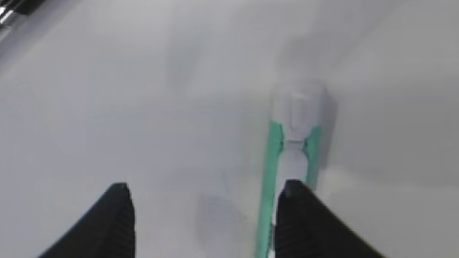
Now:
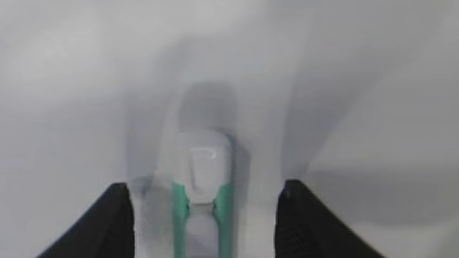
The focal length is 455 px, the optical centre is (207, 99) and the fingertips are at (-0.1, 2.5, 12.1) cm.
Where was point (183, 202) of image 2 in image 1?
[279, 138]
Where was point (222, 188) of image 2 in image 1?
[313, 129]
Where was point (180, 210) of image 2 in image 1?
[275, 145]
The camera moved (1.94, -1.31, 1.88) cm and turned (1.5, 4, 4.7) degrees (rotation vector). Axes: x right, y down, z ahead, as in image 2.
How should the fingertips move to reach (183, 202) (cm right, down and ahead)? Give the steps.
Same point in image 1: (279, 138)
Lens distortion: small
With the camera's turn undone = (279, 138) rotated by (-1.5, -4, -4.7) degrees = (250, 145)
Parallax in x = 250 - 183 = 67 px
Pixels from centre = 250 - 207 = 43 px
Depth = (focal length * move right - pixels from centre * move ahead) / parallax = (455 * 1.94 - 43 * 1.88) / 67 = (882.7 - 80.84) / 67 = 801.86 / 67 = 12.0 cm
Right of the camera = (x - centre x) * depth / focal length = (183 - 207) * 12.0 / 455 = -0.6 cm
Down from the camera = (y - centre y) * depth / focal length = (202 - 99) * 12.0 / 455 = 2.7 cm
Offset = (right, down, depth) - fingertips = (-0.6, 2.7, 12.0) - (-0.1, 2.5, 12.1) = (-0.5, 0.2, -0.1) cm
Would closing now pinch that exact spot? yes
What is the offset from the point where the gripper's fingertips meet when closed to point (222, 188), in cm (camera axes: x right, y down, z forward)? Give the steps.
Same point in image 1: (313, 129)
Lens distortion: small
With the camera's turn undone = (313, 129) rotated by (-1.5, -4, -4.7) degrees = (283, 133)
Parallax in x = 283 - 222 = 61 px
Pixels from centre = 283 - 207 = 76 px
Depth = (focal length * move right - pixels from centre * move ahead) / parallax = (455 * 1.94 - 76 * 1.88) / 61 = (882.7 - 142.88) / 61 = 739.82 / 61 = 12.1 cm
Right of the camera = (x - centre x) * depth / focal length = (222 - 207) * 12.1 / 455 = 0.4 cm
Down from the camera = (y - centre y) * depth / focal length = (188 - 99) * 12.1 / 455 = 2.4 cm
Offset = (right, down, depth) - fingertips = (0.4, 2.4, 12.1) - (-0.1, 2.5, 12.1) = (0.5, -0.1, 0.0) cm
Would closing now pinch that exact spot? yes
